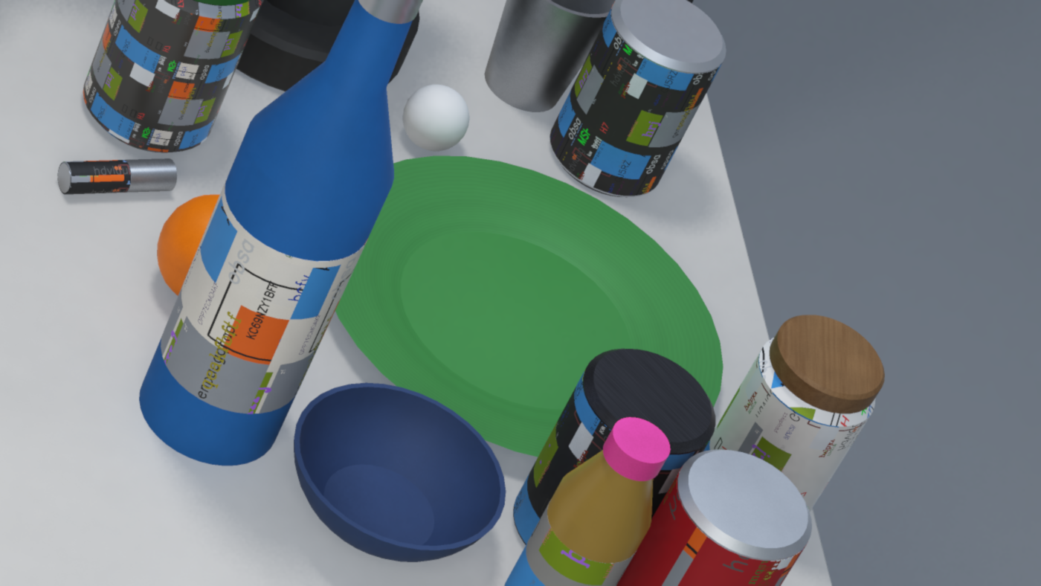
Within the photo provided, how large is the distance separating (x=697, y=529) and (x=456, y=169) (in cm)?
36.9

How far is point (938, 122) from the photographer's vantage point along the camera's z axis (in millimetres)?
3723

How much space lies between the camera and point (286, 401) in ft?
5.323

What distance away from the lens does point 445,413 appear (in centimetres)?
167.0

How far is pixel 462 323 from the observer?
1780 mm

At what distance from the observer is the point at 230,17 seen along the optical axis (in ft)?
5.682

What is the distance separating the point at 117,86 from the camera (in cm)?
176.7

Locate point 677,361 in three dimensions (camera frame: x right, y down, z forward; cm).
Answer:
(9.0, 3.9, 181.4)

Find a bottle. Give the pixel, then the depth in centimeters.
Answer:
(596, 513), 153.3 centimeters

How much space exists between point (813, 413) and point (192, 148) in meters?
0.390

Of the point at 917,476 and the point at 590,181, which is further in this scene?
the point at 917,476

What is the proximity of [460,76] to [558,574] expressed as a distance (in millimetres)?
487

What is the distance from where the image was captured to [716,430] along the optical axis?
1.754 m

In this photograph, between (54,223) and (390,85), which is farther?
(390,85)

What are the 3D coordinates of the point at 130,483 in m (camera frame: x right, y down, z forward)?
(-0.198, 0.097, 1.601)

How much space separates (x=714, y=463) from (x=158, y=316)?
31.7 cm

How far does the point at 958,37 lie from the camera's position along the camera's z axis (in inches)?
152.61

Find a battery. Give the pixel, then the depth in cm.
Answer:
(117,176), 174.4 cm

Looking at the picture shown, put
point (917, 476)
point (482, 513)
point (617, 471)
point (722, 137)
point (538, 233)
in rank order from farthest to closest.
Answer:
1. point (722, 137)
2. point (917, 476)
3. point (538, 233)
4. point (482, 513)
5. point (617, 471)
